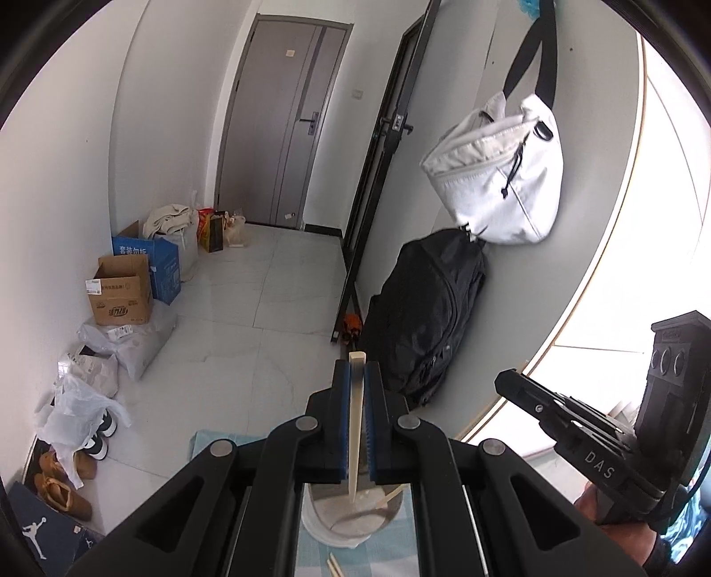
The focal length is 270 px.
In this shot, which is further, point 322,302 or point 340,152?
point 340,152

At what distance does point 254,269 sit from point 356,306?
28.22 inches

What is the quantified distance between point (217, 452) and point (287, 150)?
2443mm

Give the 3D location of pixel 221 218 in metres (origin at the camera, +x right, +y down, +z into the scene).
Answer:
(-0.913, -0.588, 1.666)

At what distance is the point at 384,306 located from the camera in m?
0.655

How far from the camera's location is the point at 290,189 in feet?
7.363

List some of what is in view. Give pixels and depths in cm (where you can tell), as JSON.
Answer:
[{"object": "black backpack", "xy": [426, 319], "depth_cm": 50.2}, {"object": "grey door", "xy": [284, 124], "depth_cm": 189.0}, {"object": "blue checked cloth", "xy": [310, 554]}, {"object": "white bag", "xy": [497, 177], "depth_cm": 31.2}, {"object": "pale chopstick", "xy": [355, 425]}]

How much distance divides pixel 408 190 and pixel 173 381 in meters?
1.189

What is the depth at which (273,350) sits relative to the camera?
1.147 meters

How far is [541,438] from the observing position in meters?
0.682

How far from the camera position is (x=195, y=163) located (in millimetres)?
1639

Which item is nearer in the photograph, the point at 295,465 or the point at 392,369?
the point at 295,465

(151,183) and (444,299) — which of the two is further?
(151,183)

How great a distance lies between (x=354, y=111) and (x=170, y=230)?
1732mm

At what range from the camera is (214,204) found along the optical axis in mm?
2167

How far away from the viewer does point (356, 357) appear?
0.121 meters

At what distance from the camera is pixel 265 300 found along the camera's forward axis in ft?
4.695

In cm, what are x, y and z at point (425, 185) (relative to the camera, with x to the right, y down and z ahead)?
(24.7, -41.0, 86.6)
